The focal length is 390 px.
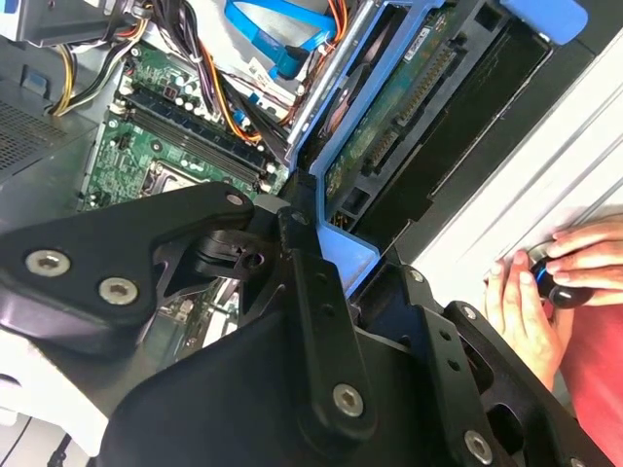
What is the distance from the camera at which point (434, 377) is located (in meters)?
0.081

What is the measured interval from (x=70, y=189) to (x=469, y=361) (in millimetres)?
406

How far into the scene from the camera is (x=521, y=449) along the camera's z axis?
9.0 centimetres

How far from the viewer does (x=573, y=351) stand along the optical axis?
0.565 m

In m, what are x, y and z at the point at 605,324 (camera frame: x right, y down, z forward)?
(0.407, 0.129, 0.525)

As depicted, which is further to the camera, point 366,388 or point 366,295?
point 366,295

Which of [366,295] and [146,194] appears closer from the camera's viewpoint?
[366,295]

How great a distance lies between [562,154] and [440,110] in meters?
0.346

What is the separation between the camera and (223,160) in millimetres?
372

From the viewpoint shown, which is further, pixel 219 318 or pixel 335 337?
pixel 219 318

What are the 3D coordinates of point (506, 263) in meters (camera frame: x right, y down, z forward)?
(0.231, 0.038, 0.451)

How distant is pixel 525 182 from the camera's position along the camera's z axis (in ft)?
1.322

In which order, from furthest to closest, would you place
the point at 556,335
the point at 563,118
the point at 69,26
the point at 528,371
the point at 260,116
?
the point at 556,335
the point at 563,118
the point at 260,116
the point at 69,26
the point at 528,371

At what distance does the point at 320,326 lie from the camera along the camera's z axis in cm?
7.8

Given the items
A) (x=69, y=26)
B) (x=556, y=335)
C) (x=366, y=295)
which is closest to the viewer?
(x=366, y=295)

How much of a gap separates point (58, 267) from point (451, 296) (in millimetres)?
482

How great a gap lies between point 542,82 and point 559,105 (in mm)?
217

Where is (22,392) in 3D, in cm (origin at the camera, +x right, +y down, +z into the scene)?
(-5.0, 2.8, 6.7)

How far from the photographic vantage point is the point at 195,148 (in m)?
0.367

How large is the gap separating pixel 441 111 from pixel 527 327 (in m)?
0.413

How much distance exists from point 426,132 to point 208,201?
7.0 centimetres

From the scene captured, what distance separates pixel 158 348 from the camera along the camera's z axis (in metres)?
0.396

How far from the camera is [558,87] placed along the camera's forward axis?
18.7 cm
